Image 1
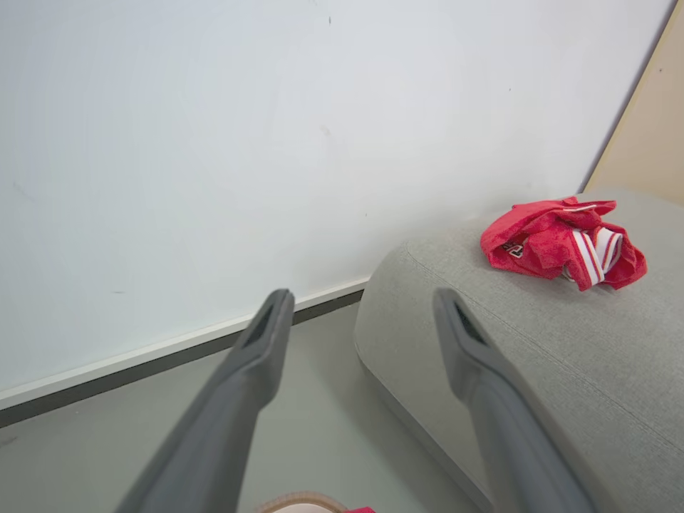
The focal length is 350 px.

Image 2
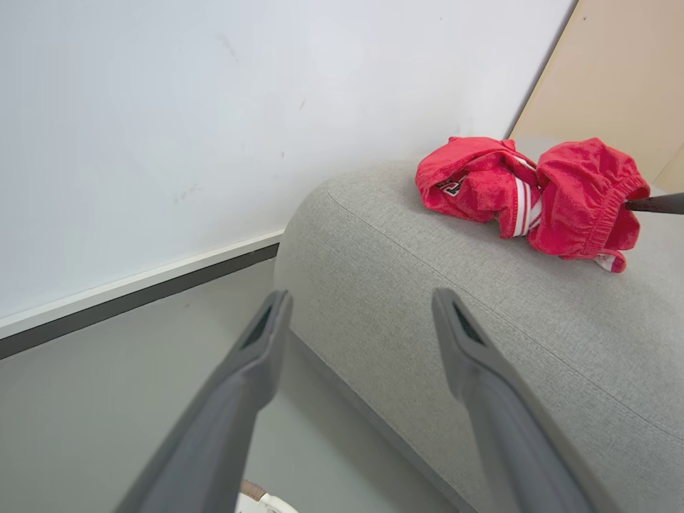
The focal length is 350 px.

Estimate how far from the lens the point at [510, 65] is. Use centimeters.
The depth is 119.8 centimetres.
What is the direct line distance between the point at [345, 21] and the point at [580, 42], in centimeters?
Around 107.3 centimetres, point to point.
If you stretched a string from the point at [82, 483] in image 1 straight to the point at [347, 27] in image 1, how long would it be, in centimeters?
approx 78.5 centimetres
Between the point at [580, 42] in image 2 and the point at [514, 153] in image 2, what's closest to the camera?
The point at [514, 153] in image 2.
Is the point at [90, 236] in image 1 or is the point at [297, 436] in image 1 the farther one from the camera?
The point at [297, 436] in image 1 is further away.
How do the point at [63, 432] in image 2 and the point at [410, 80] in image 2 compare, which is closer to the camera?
It's the point at [63, 432] in image 2.
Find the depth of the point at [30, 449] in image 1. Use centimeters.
It's 50.2 centimetres away.
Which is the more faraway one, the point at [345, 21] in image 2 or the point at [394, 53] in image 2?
That's the point at [394, 53] in image 2.
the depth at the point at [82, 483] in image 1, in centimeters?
47.6 centimetres or so.
